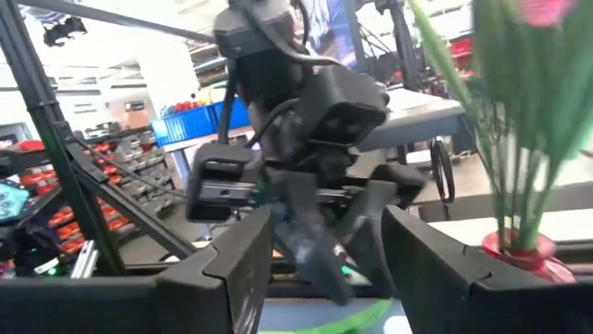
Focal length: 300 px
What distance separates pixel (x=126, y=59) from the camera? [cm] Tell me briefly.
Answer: Relative to the camera, pixel (x=126, y=59) sits at a depth of 407.6 cm.
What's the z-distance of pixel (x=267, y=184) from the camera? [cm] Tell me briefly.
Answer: Relative to the camera, pixel (x=267, y=184) sits at a depth of 19.2 cm.
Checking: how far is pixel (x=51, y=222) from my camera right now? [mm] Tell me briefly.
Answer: Pixel (x=51, y=222) has a depth from the camera of 697 mm.
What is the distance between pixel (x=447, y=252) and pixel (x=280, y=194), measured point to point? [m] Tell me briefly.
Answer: A string stretched from pixel (x=447, y=252) to pixel (x=280, y=194) would measure 0.128 m.
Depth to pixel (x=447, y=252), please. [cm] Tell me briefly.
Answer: Pixel (x=447, y=252) lies at roughly 7.2 cm from the camera.
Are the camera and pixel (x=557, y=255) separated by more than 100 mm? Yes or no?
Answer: Yes
